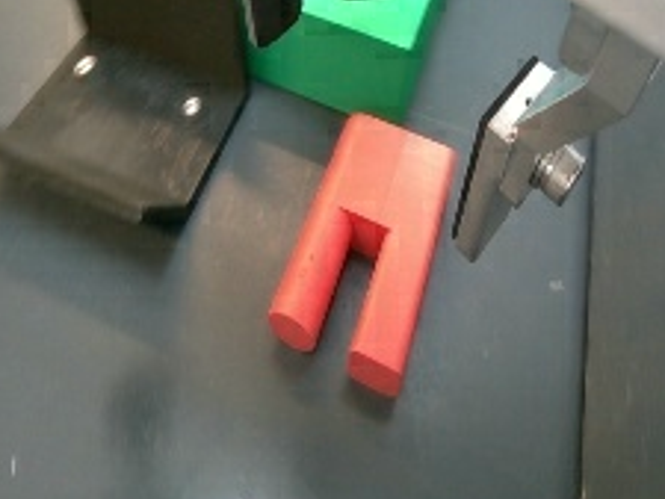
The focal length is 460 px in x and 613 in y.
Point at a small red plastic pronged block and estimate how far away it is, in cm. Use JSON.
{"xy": [385, 190], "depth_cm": 23.1}
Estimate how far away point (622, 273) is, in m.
0.217
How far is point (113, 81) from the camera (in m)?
0.285
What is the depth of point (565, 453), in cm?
19.8
